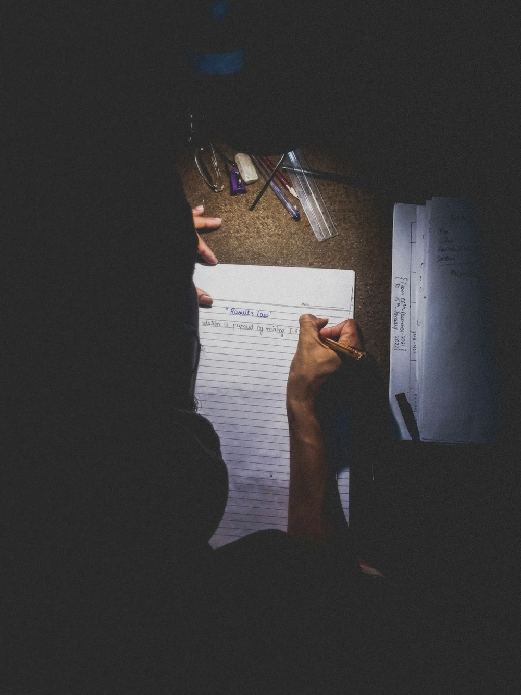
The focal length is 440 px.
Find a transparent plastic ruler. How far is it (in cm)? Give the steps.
Location: (310, 196)
Opposite edges: (291, 152), (328, 238)
Apparent size = √((328 - 291)² + (238 - 152)²) = 94 px
Physical size ≈ 11.1 cm
Depth = focal length × physical size / apparent size = 440 × 11.1 / 94 = 52.0 cm
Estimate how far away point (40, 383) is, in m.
0.38
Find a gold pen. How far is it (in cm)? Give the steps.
Location: (344, 349)
Opposite edges: (321, 339), (364, 356)
Apparent size = √((364 - 321)² + (356 - 339)²) = 46 px
Physical size ≈ 5.3 cm
Depth = focal length × physical size / apparent size = 440 × 5.3 / 46 = 50.7 cm
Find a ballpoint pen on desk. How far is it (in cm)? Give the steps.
Location: (276, 189)
Opposite edges: (252, 156), (298, 219)
Apparent size = √((298 - 252)² + (219 - 156)²) = 78 px
Physical size ≈ 9.3 cm
Depth = focal length × physical size / apparent size = 440 × 9.3 / 78 = 52.5 cm
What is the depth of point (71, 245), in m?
0.35
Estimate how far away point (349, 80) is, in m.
0.51
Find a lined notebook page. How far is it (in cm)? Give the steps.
Location: (258, 378)
Opposite edges: (244, 534), (269, 267)
Apparent size = √((269 - 244)² + (534 - 267)²) = 268 px
Physical size ≈ 31.8 cm
Depth = focal length × physical size / apparent size = 440 × 31.8 / 268 = 52.2 cm
